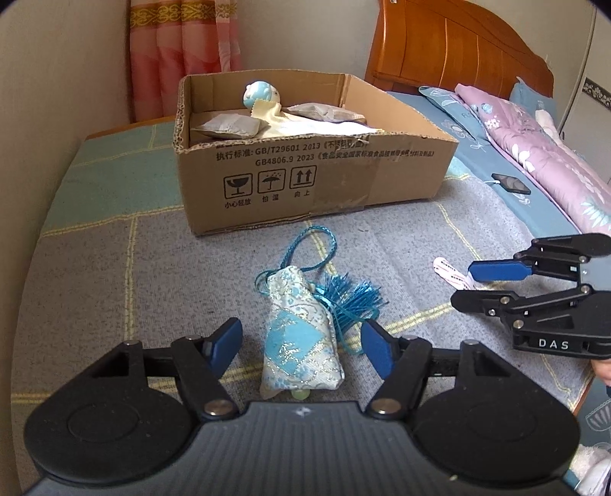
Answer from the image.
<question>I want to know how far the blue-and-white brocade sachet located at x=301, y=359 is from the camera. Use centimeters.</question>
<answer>12.6</answer>
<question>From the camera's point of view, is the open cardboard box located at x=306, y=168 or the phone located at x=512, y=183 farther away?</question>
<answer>phone</answer>
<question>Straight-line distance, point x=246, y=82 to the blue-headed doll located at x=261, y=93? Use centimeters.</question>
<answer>4.5</answer>
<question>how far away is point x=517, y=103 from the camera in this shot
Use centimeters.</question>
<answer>109.5</answer>
